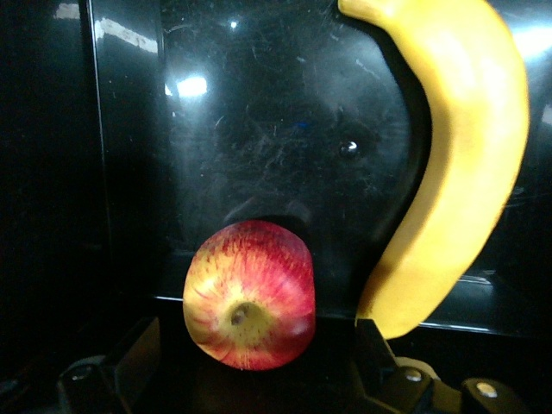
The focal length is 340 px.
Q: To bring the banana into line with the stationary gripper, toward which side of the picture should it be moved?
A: left
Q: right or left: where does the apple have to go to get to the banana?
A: right
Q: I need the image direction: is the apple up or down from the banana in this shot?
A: down
